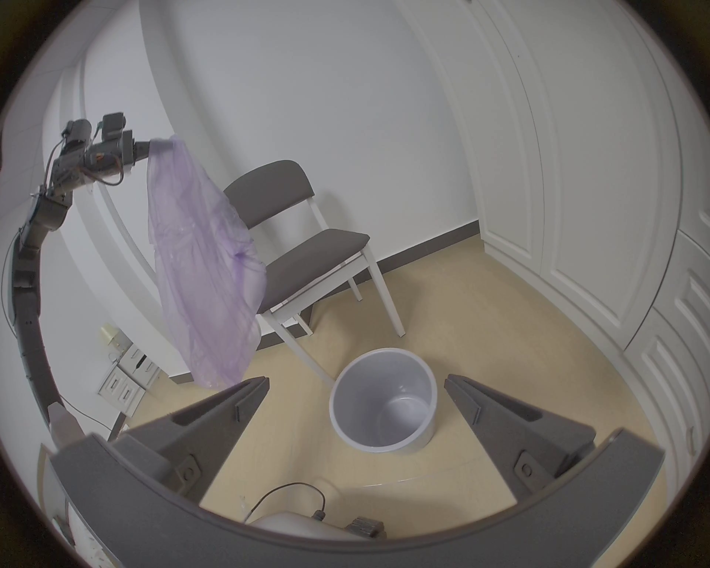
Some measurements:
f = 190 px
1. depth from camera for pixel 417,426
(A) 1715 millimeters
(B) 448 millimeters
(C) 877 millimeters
B
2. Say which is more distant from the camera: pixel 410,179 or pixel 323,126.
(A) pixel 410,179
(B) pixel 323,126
A
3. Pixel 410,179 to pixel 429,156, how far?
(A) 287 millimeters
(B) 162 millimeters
B
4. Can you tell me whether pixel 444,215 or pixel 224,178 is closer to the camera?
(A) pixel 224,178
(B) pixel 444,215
A
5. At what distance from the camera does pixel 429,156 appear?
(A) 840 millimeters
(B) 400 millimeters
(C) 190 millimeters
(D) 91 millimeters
A
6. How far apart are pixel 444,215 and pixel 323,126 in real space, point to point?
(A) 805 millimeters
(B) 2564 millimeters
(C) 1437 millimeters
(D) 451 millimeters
A
